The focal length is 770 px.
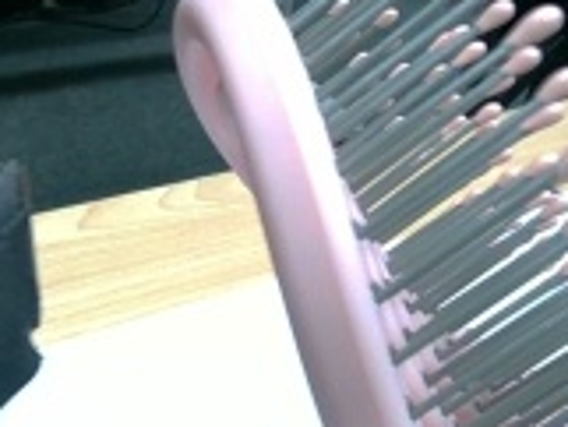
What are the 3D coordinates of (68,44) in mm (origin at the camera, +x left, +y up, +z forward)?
(536, 421, 1912)

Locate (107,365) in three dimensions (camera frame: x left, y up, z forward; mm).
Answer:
(64, -55, 274)

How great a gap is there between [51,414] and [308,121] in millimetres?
220

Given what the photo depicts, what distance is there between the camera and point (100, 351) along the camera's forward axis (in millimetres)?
279

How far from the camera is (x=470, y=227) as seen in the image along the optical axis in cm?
6.9

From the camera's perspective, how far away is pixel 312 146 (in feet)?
0.20

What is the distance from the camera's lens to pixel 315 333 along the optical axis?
2.40 inches

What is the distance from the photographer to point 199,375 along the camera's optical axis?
275mm

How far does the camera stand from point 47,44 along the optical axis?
1.90m

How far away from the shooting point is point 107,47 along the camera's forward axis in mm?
1923

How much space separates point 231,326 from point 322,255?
0.791 ft

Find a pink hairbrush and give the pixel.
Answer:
(407, 291)

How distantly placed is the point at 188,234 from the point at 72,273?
5.7 cm

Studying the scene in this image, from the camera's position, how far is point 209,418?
26.0 cm
